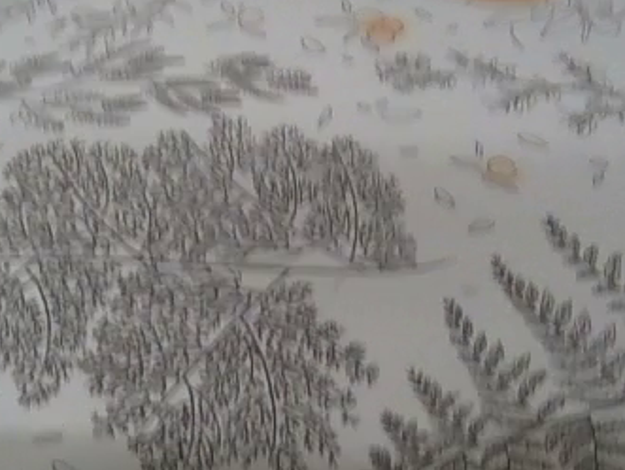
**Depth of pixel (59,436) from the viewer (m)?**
Approx. 0.15 meters

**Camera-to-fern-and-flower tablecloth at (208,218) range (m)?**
Approx. 0.19 meters

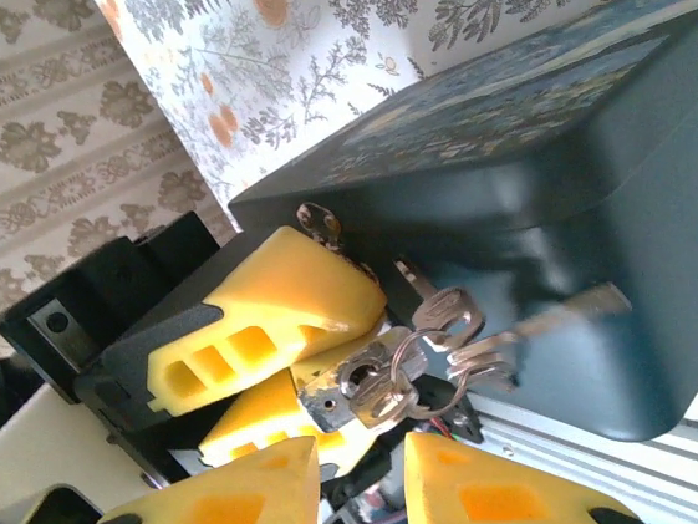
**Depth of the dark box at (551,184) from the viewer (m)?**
Approx. 0.08 meters

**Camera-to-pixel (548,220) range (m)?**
Approx. 0.09 meters

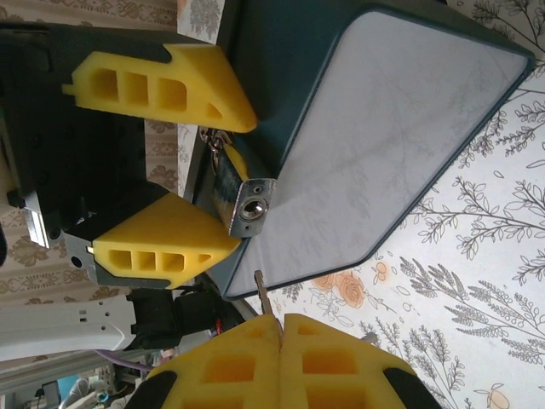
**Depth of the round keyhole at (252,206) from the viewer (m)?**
Approx. 0.13 meters

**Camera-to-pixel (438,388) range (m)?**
Approx. 0.21 meters

